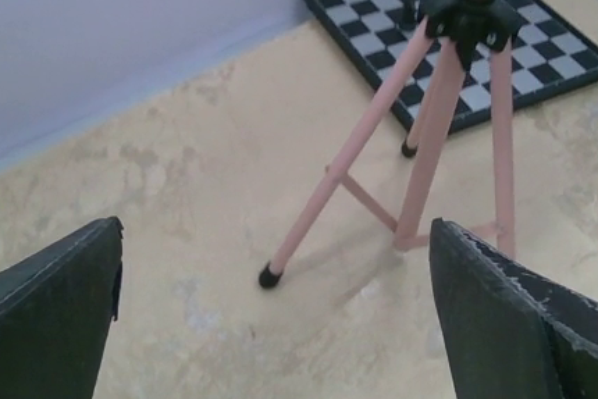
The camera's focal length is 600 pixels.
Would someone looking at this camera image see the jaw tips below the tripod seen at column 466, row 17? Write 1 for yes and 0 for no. 1.
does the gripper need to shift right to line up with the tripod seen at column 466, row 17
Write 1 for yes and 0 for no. 1
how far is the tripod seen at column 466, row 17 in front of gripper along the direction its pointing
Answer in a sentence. For the fingertips to be even with the tripod seen at column 466, row 17, the arm must advance 21.2 cm.
